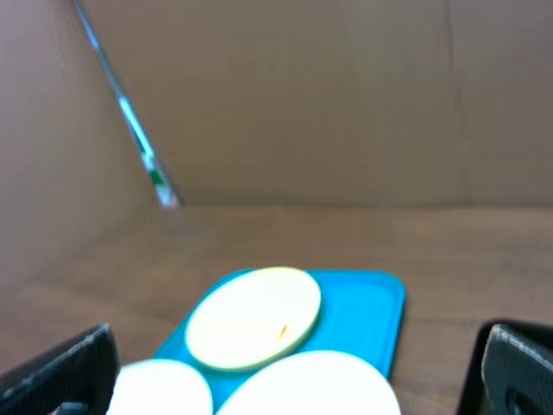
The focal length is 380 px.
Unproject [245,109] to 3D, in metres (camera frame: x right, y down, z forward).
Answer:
(-0.062, -0.203, 0.795)

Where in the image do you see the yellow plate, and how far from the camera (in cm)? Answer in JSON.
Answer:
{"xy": [254, 316], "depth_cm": 54.0}

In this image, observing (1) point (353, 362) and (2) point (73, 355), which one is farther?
(1) point (353, 362)

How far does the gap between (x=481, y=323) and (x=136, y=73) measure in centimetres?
88.7

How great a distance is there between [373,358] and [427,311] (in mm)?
95

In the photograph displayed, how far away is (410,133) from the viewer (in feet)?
2.054

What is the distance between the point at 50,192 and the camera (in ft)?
3.168

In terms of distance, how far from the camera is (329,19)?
0.602 meters

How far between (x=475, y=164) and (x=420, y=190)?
105 mm

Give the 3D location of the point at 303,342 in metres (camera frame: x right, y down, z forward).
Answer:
(0.034, 0.165, 0.467)

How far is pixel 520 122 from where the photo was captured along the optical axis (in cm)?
52.8

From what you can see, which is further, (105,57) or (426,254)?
(105,57)

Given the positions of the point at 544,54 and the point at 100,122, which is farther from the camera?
the point at 100,122

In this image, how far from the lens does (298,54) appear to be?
66.3 centimetres

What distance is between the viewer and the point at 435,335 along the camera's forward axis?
0.414 meters

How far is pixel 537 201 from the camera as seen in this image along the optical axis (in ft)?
1.871

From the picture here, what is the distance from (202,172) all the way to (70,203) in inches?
13.65

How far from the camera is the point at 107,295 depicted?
742 mm
